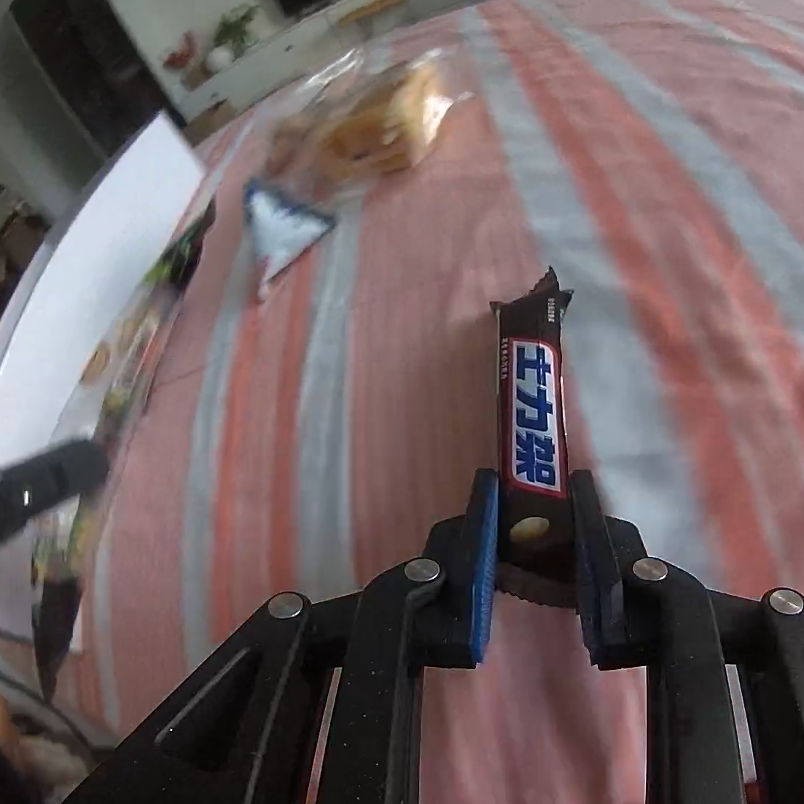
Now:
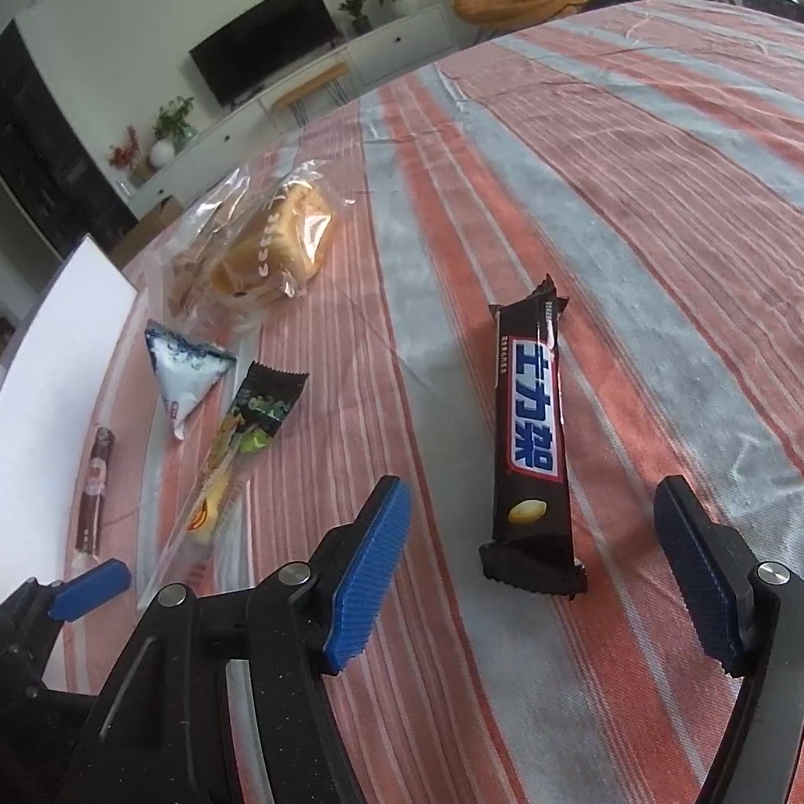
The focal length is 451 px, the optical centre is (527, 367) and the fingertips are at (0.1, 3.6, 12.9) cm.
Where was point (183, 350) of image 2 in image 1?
[282, 208]
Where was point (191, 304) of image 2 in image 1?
[293, 168]
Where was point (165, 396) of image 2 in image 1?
[256, 251]
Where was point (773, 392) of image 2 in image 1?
out of view
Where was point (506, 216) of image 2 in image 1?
[630, 128]
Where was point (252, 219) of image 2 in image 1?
[370, 94]
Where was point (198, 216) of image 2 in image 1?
[306, 89]
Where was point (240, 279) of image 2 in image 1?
[358, 145]
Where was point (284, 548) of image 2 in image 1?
[390, 395]
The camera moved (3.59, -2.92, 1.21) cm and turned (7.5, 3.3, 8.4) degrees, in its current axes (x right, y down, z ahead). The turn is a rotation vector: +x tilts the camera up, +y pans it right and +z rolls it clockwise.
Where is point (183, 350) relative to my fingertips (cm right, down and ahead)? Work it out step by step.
Same point in image 1: (282, 208)
Lens distortion: too large to triangulate
Estimated depth ≈ 19.3 cm
Right of the camera ≈ -18.7 cm
Down from the camera ≈ -0.9 cm
Offset = (right, down, depth) - fingertips = (-18.7, -0.9, 19.3) - (0.1, 3.6, 12.9) = (-18.8, -4.5, 6.4) cm
Is that point where the fingertips would close? no
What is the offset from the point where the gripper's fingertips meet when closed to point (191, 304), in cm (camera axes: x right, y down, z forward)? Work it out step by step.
Same point in image 1: (293, 168)
Lens distortion: too large to triangulate
Estimated depth ≈ 20.8 cm
Right of the camera ≈ -19.6 cm
Down from the camera ≈ -3.7 cm
Offset = (right, down, depth) - fingertips = (-19.6, -3.7, 20.8) - (0.1, 3.6, 12.9) = (-19.7, -7.3, 7.9) cm
Is that point where the fingertips would close? no
